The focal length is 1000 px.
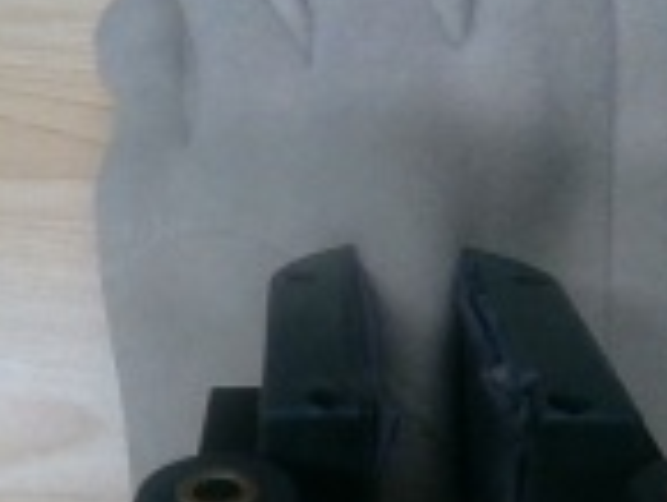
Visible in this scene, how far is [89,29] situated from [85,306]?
72 millimetres

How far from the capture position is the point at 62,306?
0.188 metres

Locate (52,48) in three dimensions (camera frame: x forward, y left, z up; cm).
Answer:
(22.5, 6.3, 4.5)

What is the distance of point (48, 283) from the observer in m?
0.191

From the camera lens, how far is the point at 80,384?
17.9cm

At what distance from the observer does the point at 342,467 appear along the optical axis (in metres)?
0.077

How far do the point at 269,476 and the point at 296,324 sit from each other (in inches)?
0.84

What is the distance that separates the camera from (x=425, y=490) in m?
0.099

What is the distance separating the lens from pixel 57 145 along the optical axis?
209 mm

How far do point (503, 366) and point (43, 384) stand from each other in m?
0.118

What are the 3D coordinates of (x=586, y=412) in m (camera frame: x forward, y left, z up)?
(0.077, -0.019, -0.012)

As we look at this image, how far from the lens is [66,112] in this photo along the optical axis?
213mm

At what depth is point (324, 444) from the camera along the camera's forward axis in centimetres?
7.7

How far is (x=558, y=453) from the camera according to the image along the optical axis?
75 millimetres

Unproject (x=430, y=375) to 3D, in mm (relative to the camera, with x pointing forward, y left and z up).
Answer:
(106, -10, -13)
